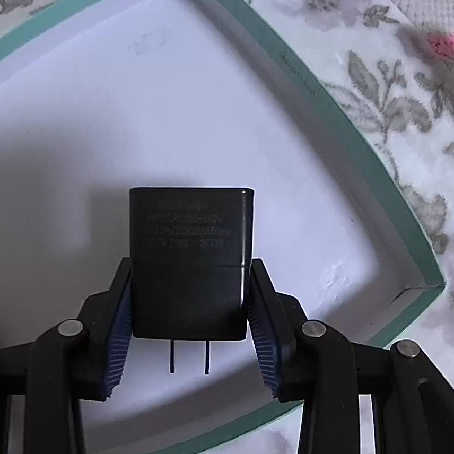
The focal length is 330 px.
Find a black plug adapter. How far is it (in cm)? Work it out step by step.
Position in the image: (189, 237)
Endpoints: (131, 263), (249, 265)
Size in the image = sqrt((249 - 131)**2 + (265 - 263)**2) = 118 px
Physical size ~ 3.7 cm
Distance from the camera = focal length * physical size / size in the image = 330 * 3.7 / 118 = 10.3 cm
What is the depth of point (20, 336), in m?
0.135
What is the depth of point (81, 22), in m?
0.179
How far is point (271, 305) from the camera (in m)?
0.087
